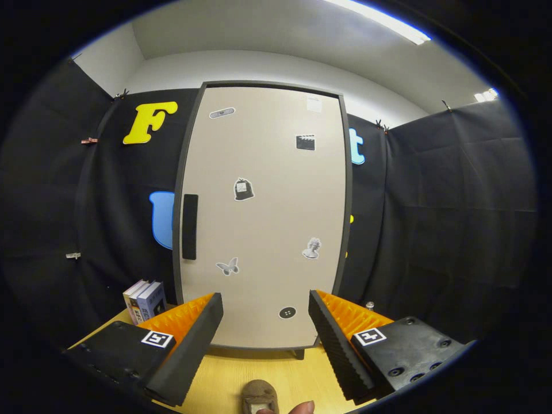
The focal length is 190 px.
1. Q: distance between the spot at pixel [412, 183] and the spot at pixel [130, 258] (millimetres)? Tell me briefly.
approx 1648 mm
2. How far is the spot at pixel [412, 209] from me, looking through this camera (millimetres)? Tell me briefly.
Its depth is about 890 mm.
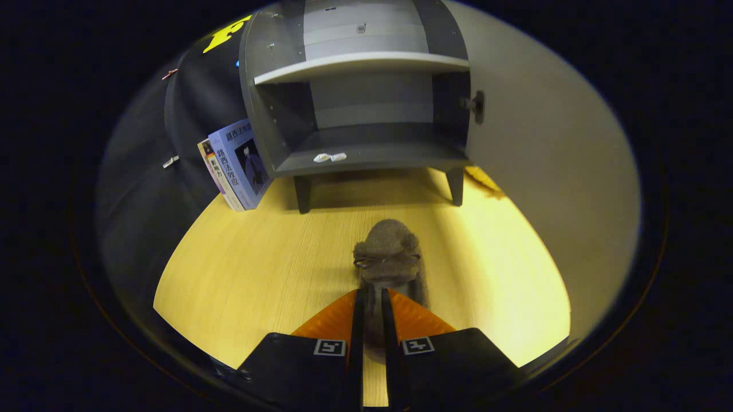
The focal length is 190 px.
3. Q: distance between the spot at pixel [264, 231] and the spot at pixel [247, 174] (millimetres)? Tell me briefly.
approx 179 mm
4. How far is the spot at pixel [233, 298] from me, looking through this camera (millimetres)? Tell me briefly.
Its depth is about 224 mm.
